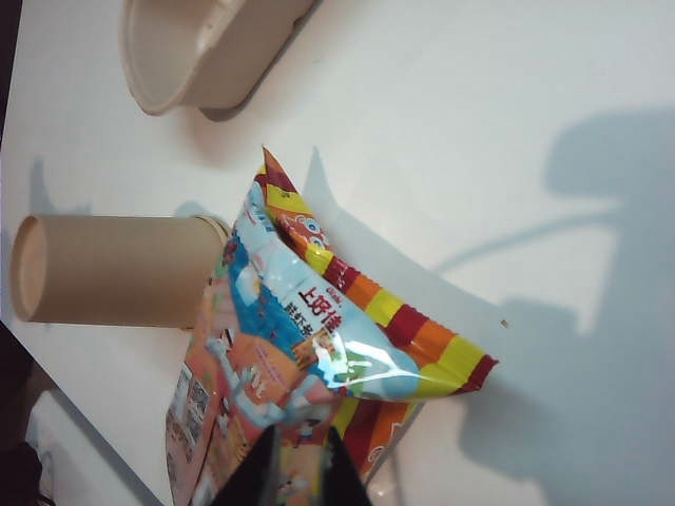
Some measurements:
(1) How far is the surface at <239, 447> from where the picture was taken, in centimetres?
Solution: ~16.6 cm
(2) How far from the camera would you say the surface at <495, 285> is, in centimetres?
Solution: ~18.5 cm
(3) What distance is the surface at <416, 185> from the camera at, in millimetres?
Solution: ~212 mm
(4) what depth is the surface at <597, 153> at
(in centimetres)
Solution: ~16.5 cm
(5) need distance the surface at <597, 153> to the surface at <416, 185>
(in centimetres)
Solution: ~7.2 cm
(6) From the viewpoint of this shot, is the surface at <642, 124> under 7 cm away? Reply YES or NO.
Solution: NO
